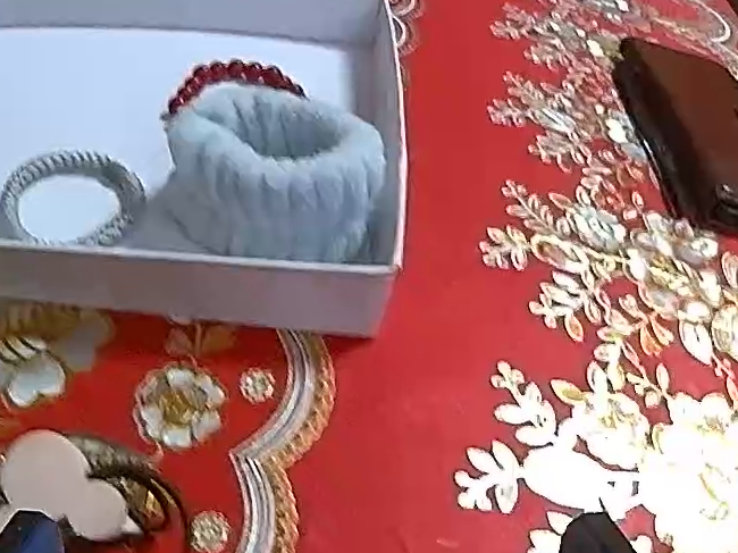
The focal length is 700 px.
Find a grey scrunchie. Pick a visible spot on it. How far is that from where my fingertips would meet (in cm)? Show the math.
Where the fingertips would meet: at (305, 527), depth ≈ 12.9 cm
Grey scrunchie: at (278, 187), depth ≈ 21.2 cm
Ahead = object depth - fingertip depth = 21.2 - 12.9 = 8.3 cm
Right of the fingertips ≈ -0.7 cm
Down from the fingertips ≈ -8.1 cm
Distance = √(ahead² + right² + down²) = √(8.3² + (-0.7)² + (-8.1)²) = 11.6 cm
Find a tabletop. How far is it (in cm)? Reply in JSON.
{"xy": [409, 551], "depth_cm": 19.2}
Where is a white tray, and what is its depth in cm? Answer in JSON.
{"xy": [23, 273], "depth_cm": 21.9}
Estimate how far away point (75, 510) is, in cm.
16.9
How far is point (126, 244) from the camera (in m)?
0.25
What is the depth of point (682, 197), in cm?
30.5
